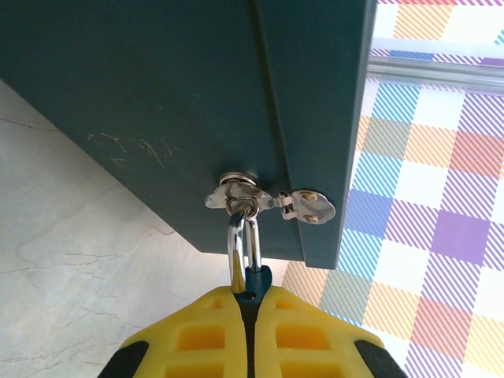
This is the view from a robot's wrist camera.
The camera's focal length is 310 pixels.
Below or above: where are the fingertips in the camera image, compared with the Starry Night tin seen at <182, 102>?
Below.
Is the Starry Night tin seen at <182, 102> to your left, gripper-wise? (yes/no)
Yes.
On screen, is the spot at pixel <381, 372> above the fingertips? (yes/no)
No.
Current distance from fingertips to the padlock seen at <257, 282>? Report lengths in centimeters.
About 1.0 cm.
